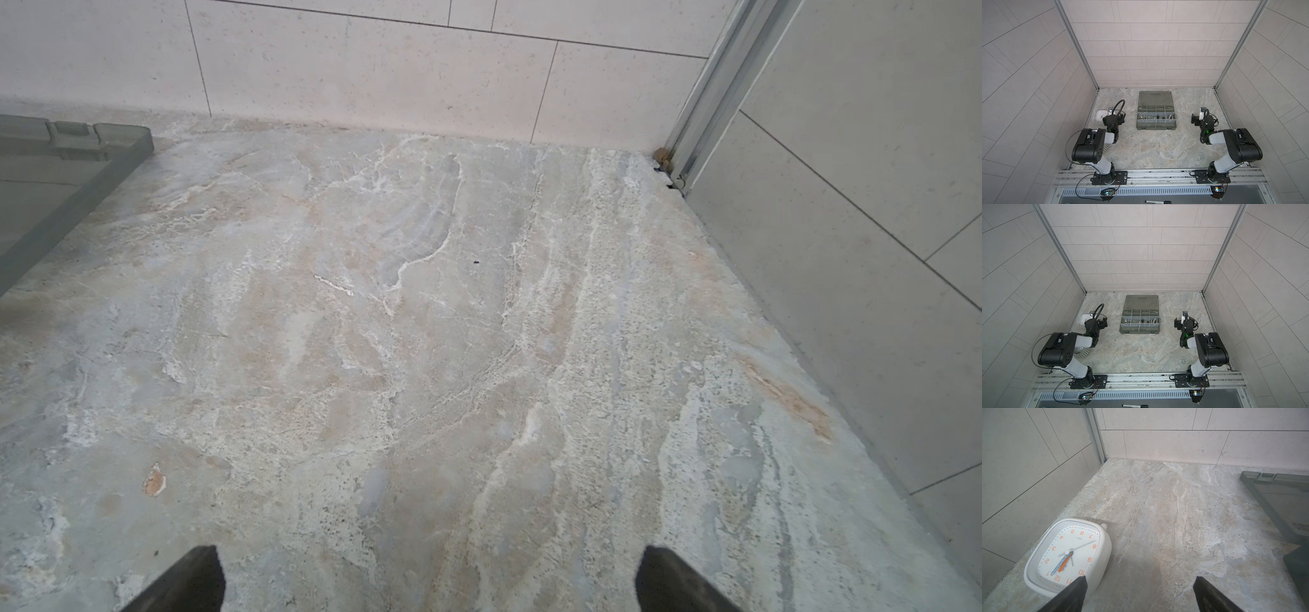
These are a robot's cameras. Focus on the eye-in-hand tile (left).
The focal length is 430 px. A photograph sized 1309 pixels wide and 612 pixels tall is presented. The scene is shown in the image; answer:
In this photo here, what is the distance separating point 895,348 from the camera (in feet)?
1.002

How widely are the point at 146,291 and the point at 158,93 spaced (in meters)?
0.250

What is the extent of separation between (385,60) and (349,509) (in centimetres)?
35.4

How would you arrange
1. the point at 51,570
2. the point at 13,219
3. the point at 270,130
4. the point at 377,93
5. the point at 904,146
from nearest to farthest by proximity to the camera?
the point at 51,570
the point at 13,219
the point at 904,146
the point at 270,130
the point at 377,93

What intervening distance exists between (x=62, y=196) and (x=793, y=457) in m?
0.436

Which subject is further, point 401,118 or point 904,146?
point 401,118

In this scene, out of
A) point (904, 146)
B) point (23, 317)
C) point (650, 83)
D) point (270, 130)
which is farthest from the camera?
point (650, 83)

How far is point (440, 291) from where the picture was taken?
257 mm

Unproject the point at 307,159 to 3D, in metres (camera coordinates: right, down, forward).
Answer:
(-0.147, -0.107, 0.322)

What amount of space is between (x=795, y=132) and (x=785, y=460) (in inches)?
10.29

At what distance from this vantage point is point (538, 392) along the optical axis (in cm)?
22.2

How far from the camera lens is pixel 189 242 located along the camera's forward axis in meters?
0.238

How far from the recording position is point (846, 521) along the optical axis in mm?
214

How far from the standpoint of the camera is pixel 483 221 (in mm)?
315

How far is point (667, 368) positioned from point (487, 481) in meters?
0.128

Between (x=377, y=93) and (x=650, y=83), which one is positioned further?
(x=650, y=83)

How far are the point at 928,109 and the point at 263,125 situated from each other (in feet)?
1.481

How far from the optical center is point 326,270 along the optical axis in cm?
24.7

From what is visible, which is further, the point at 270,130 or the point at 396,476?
the point at 270,130

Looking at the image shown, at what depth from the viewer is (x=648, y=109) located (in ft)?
1.480

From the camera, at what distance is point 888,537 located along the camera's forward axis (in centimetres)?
21.4

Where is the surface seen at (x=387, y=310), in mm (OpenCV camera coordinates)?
(-60, 3, 236)

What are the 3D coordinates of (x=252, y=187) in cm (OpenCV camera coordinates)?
(-17.2, -7.9, 28.6)
